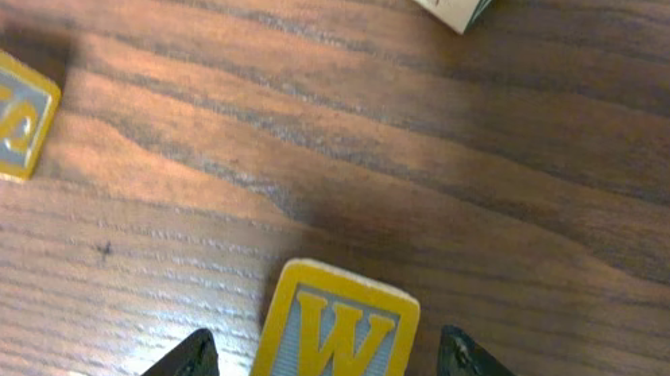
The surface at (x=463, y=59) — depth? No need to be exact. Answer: 13 centimeters
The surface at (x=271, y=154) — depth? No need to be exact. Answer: 12 centimeters
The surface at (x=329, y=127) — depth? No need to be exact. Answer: 13 centimeters
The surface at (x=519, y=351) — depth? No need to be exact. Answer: 12 centimeters
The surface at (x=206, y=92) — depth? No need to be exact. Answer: 13 centimeters
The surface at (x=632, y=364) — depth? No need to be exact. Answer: 11 centimeters
